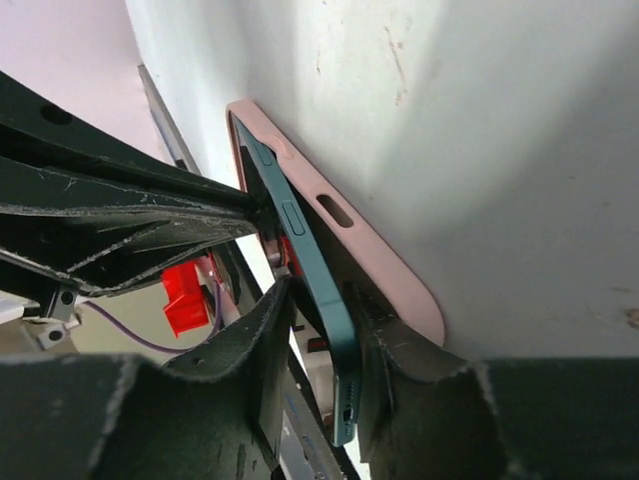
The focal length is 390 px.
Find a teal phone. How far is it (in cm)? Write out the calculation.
Position in the image: (267, 184)
Opposite edges: (258, 141), (356, 420)
Span in the image = √((356 − 258)² + (420 − 141)²) = 296 px
Actual span ≈ 11.4 cm
Depth = focal length × actual span / span in the image = 390 × 11.4 / 296 = 15.0 cm
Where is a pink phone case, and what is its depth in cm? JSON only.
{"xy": [395, 280], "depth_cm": 11.5}
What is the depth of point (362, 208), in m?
0.136
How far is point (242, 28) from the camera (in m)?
0.181
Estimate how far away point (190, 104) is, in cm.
34.6
